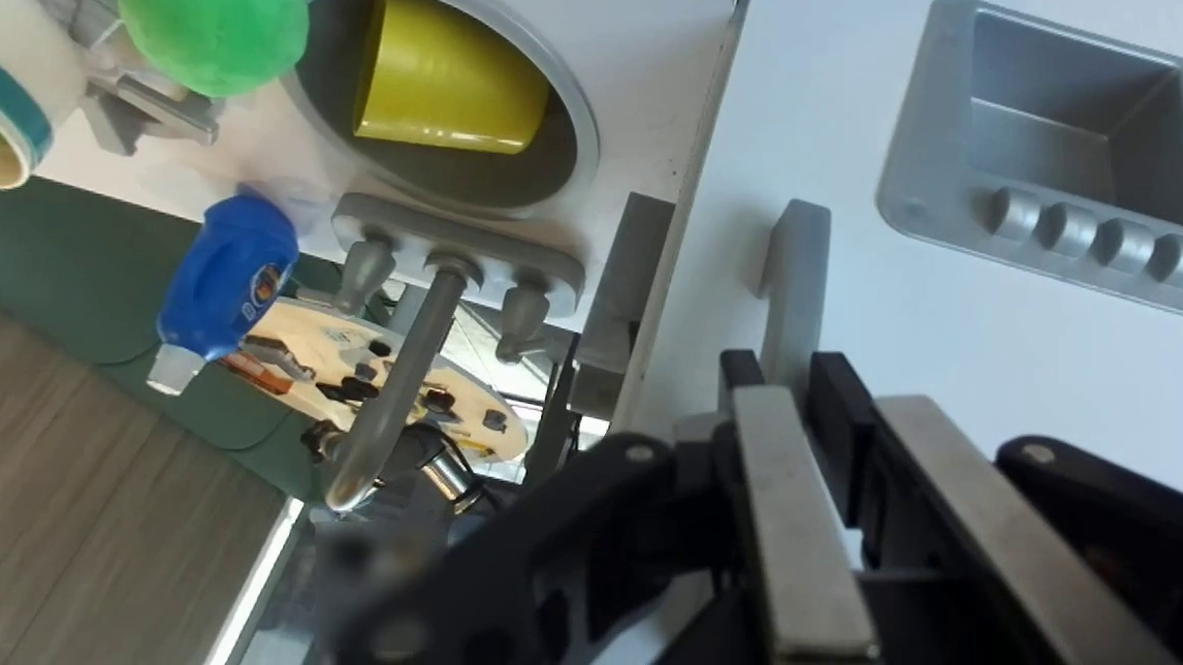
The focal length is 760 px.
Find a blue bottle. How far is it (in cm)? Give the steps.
Pixel: (228, 277)
Edges: (170, 394), (270, 200)
Span in pixels = √((270 − 170)² + (394 − 200)²) = 218 px
True span ≈ 13.3 cm
Distance = focal length × true span ÷ span in pixels = 760 × 13.3 ÷ 218 = 46.4 cm
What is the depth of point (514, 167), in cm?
40.8
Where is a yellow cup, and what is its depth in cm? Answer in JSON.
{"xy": [450, 76], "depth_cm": 34.8}
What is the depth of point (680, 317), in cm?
19.9
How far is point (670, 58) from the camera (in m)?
0.30
